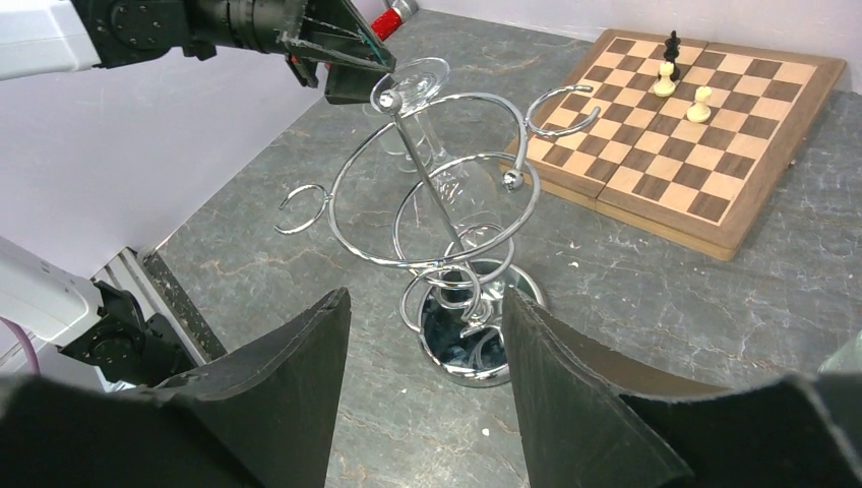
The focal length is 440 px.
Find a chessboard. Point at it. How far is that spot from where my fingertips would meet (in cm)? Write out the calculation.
Where the fingertips would meet: at (425, 296), depth ≈ 14.9 cm
Chessboard: at (674, 175), depth ≈ 48.1 cm
Ahead = object depth - fingertip depth = 48.1 - 14.9 = 33.2 cm
Right of the fingertips ≈ 27.2 cm
Down from the fingertips ≈ -9.5 cm
Distance = √(ahead² + right² + down²) = √(33.2² + 27.2² + (-9.5)²) = 44.0 cm
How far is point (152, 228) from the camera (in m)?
0.808
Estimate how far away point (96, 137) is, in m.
0.684
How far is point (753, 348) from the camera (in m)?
0.389
